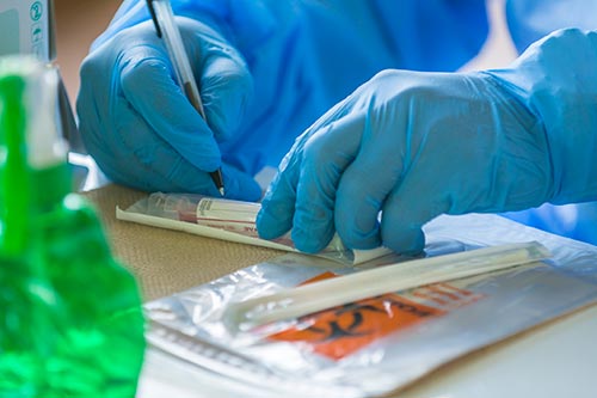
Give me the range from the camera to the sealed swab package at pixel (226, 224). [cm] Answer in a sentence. Relative to the camera, the sealed swab package at pixel (226, 224) sits at a depth of 74.1 cm.
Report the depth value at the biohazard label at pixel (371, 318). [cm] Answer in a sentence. The range from the camera to the biohazard label at pixel (371, 318) is 62.2 cm.
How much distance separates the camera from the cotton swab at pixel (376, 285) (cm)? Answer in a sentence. The cotton swab at pixel (376, 285) sits 64.3 cm from the camera.
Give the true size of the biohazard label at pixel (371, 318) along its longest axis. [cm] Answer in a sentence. The longest visible dimension of the biohazard label at pixel (371, 318) is 9.8 cm.
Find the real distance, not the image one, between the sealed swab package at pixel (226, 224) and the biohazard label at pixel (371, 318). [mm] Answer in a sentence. As the crow flies, the sealed swab package at pixel (226, 224) to the biohazard label at pixel (371, 318) is 146 mm.
